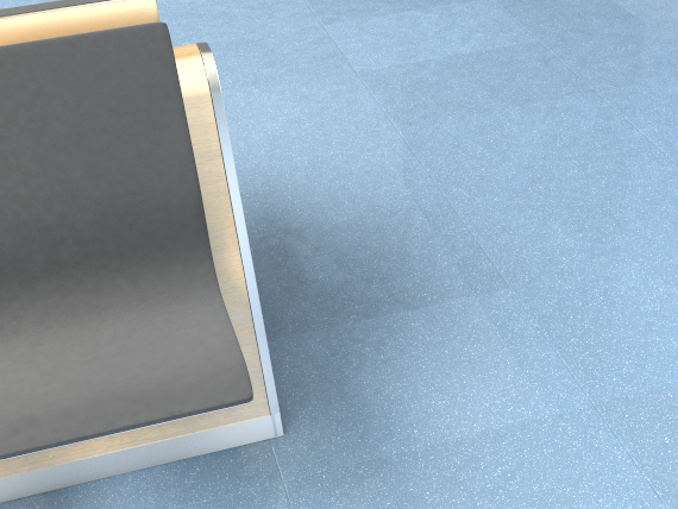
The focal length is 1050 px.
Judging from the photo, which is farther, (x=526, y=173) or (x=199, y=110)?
(x=526, y=173)

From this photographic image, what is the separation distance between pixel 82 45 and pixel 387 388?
1036mm

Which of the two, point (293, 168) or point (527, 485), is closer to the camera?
point (527, 485)

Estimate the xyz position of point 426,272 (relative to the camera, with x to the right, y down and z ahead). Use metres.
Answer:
(0.24, 0.05, 2.88)

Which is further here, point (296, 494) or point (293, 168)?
point (293, 168)

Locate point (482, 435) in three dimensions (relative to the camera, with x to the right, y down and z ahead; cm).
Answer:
(32, 41, 234)

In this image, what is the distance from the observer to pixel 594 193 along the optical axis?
3.17m

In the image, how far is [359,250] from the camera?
300 centimetres

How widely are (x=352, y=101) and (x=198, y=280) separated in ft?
5.63

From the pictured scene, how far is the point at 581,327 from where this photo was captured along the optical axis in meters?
2.64

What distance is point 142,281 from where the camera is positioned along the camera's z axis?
2198 mm

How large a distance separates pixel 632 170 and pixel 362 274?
0.98 m

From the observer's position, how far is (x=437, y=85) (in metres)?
3.86

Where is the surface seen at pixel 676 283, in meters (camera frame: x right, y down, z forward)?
(0.89, 0.08, 2.77)

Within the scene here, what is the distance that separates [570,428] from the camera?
2.34 metres

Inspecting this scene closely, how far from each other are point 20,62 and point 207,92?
37cm

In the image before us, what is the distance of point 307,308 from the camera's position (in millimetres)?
2782

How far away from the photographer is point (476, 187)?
128 inches

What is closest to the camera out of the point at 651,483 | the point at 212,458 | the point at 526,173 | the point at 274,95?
the point at 651,483

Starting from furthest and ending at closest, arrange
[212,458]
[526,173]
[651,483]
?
[526,173], [212,458], [651,483]

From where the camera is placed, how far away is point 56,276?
2159mm

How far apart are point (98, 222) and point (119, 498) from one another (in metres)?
0.60

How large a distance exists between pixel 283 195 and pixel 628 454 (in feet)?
4.69
